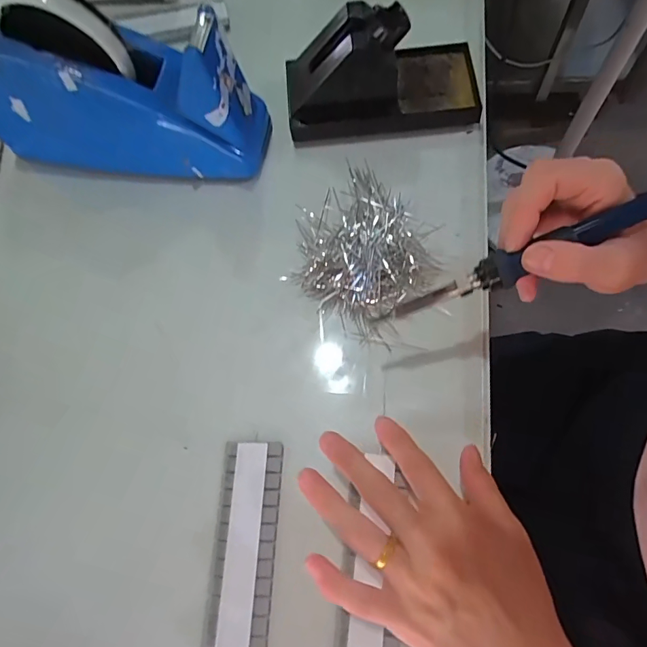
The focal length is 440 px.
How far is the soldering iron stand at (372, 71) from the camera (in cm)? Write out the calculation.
Edge pixels: (285, 71), (474, 72)
Physical span ~ 15.1 cm
Apparent span = sqrt((474 - 285)**2 + (72 - 71)**2) = 189 px
Depth = focal length * physical span / apparent span = 440 * 15.1 / 189 = 35.2 cm
